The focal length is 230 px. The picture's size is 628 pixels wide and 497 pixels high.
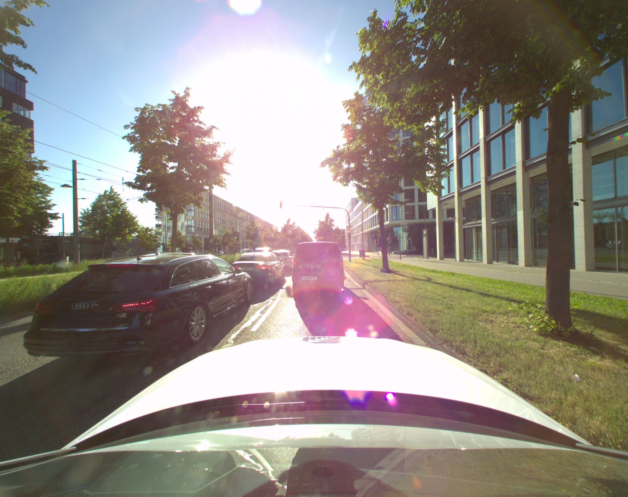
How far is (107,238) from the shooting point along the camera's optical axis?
3308cm

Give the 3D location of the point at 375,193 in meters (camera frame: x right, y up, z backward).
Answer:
(3.22, 2.97, -13.26)

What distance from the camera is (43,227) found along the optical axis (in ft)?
84.9

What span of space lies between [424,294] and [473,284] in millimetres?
3127

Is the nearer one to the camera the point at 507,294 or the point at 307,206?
the point at 507,294

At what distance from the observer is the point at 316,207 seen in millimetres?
23734

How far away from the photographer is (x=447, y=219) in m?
46.5

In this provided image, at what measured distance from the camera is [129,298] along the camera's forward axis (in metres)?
3.01

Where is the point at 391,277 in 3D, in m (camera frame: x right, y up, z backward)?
(3.40, -1.39, -10.97)

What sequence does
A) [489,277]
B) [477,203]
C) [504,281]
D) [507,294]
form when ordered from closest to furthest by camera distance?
1. [507,294]
2. [504,281]
3. [489,277]
4. [477,203]

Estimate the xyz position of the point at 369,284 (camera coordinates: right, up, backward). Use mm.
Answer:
(1980, -1434, -9168)

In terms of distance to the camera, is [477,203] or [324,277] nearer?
[324,277]

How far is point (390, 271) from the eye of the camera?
13.5m

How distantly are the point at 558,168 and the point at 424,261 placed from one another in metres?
23.4

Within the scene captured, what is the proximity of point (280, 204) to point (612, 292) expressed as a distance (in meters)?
21.4

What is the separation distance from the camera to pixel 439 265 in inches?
805

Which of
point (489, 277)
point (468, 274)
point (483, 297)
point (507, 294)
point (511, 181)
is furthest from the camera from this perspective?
point (511, 181)

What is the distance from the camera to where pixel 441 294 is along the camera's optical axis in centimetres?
689

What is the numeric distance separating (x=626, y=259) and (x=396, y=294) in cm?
2740

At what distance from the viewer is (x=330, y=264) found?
7624 mm

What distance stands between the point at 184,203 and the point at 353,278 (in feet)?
37.9

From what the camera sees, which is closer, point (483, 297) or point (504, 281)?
point (483, 297)

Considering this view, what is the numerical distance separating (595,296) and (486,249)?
1499 cm
